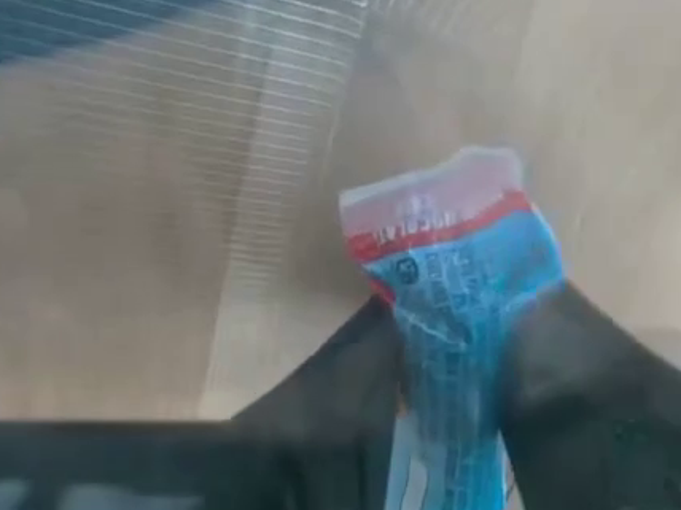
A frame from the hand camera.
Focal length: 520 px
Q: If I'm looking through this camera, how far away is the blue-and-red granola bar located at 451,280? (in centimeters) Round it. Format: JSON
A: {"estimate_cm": 9}
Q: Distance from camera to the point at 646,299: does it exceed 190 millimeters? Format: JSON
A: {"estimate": false}
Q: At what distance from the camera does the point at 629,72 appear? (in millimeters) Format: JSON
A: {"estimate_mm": 109}
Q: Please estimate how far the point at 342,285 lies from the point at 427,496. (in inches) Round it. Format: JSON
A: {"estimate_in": 2}
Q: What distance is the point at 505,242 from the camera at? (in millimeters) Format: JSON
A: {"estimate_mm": 92}
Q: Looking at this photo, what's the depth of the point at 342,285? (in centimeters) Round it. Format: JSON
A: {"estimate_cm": 12}
